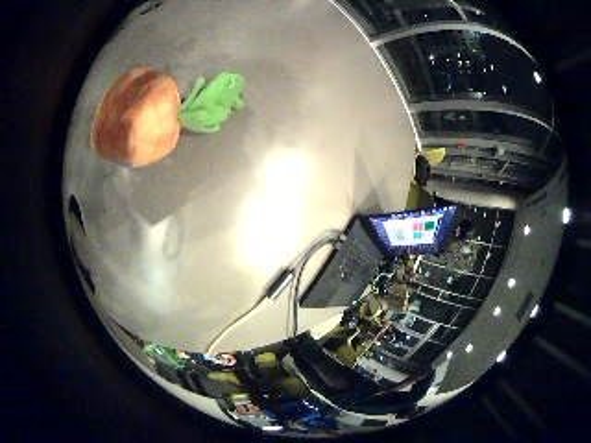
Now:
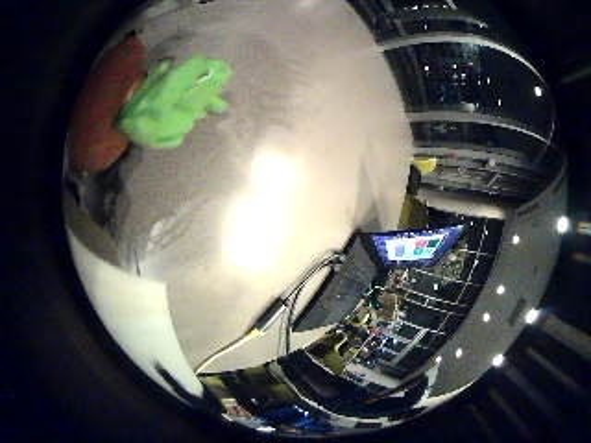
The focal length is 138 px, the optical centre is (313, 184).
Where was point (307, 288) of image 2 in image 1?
[311, 264]
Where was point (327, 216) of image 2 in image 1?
[327, 198]
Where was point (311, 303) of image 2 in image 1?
[315, 280]
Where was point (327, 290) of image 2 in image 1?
[330, 267]
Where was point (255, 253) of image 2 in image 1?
[266, 225]
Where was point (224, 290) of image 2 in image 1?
[240, 257]
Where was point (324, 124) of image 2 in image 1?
[319, 121]
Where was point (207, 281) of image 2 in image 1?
[227, 248]
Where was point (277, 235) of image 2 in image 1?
[284, 211]
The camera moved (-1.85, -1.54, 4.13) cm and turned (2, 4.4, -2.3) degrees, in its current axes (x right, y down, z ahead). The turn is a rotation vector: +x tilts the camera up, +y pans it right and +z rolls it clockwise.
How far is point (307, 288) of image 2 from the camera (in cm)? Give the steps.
Same point in image 1: (311, 264)
Lens distortion: too large to triangulate
Depth by eye ~ 20.9 cm
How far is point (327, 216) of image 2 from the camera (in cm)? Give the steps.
Same point in image 1: (327, 198)
Lens distortion: small
Without the rotation = (327, 198) rotated by (-2, -4.4, 2.3) degrees = (316, 203)
Disparity in y = 203 - 216 = -13 px
Pixels from centre = 203 - 184 = 19 px
Depth = (focal length * move down - pixels from centre * move ahead) / disparity = (138 * (-1.54) - 19 * 4.13) / (-13) = (-212.52 - 78.47) / (-13) = -290.99 / (-13) = 22.4 cm
